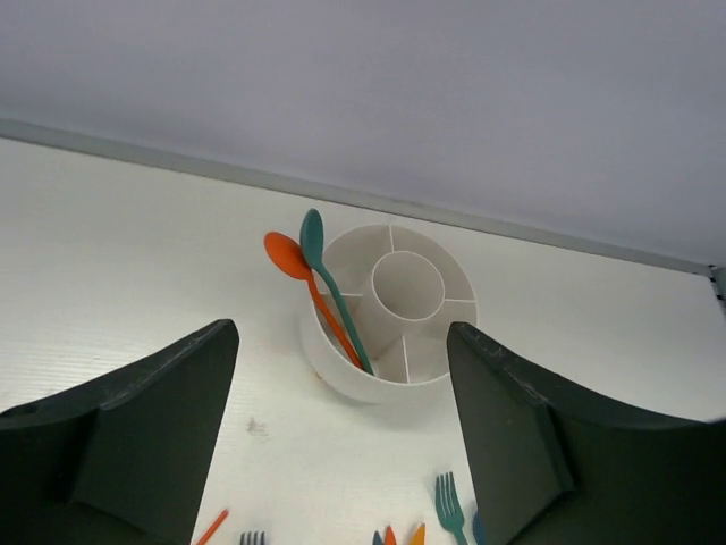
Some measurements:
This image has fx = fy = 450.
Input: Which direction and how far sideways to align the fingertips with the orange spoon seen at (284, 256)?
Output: 5.0 centimeters left to line up with the orange spoon seen at (284, 256).
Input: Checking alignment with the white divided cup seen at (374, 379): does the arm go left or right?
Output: Right.
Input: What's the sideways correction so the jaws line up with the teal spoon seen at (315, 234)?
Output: About 2.7 centimeters left.
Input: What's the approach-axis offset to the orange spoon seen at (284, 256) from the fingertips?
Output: I'd say 13.9 centimeters.
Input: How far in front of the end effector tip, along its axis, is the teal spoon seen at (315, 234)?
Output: 15.3 centimeters.
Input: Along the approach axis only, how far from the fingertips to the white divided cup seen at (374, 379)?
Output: Around 7.1 centimeters to go.
